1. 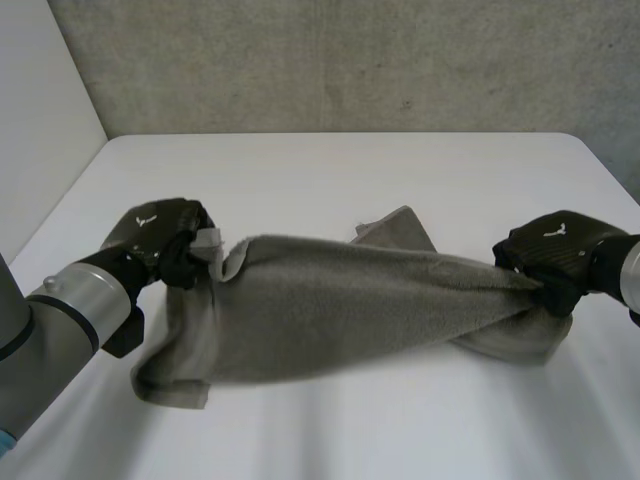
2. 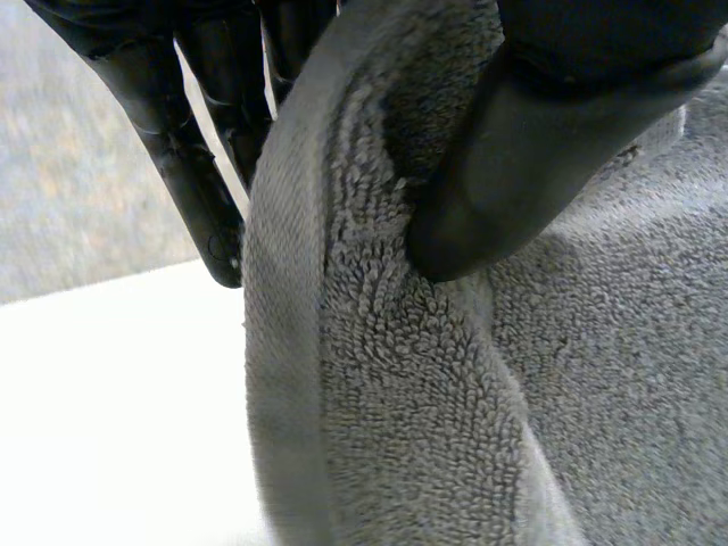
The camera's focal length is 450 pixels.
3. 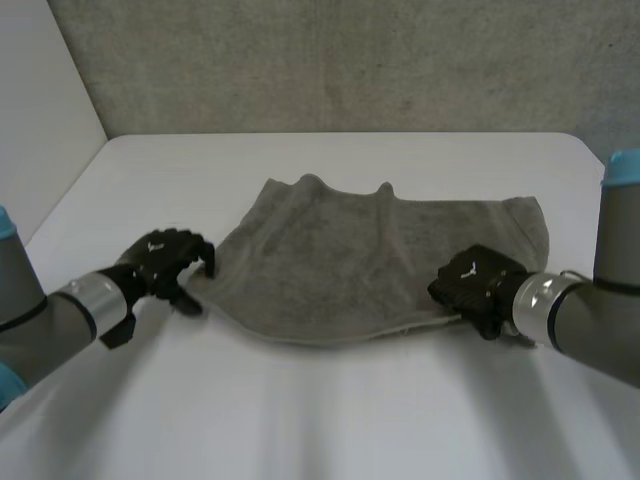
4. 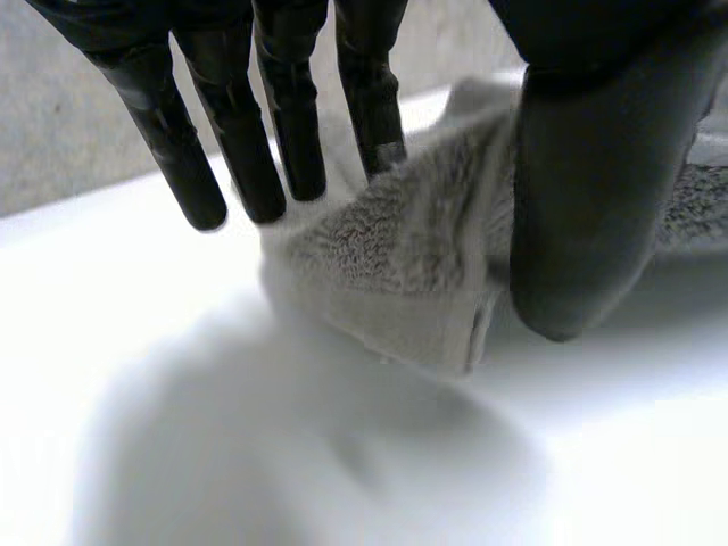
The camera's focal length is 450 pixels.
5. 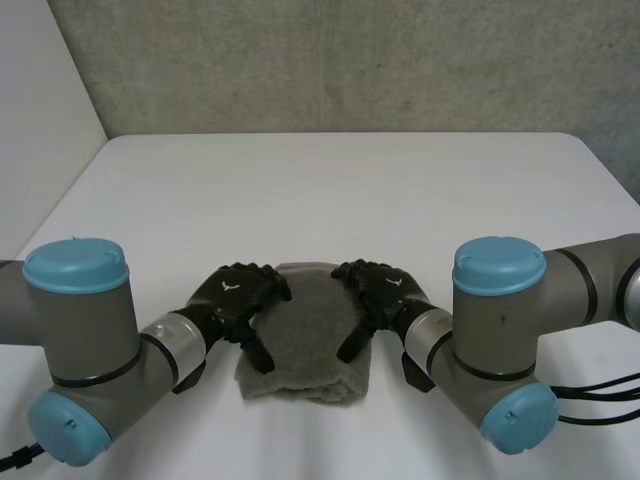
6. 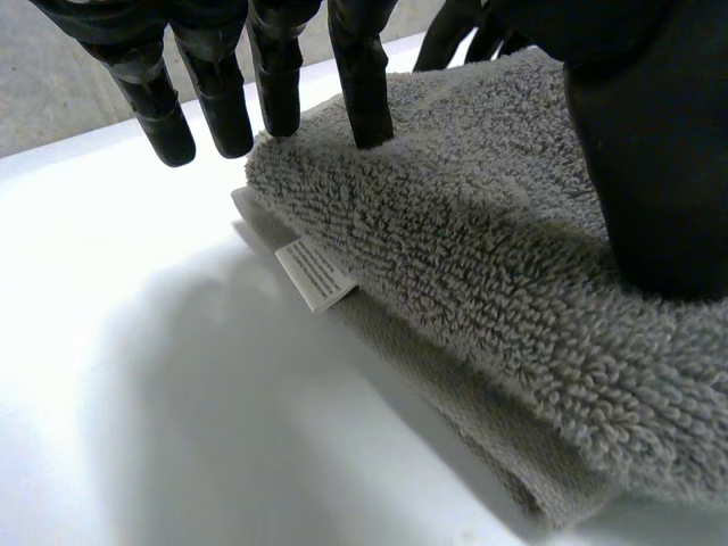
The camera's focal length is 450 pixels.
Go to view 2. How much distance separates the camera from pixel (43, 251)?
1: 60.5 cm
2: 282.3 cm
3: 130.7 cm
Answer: 1
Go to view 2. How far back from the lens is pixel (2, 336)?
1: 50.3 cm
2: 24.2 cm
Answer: 1
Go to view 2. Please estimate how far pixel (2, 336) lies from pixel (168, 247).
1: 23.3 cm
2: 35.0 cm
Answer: 1
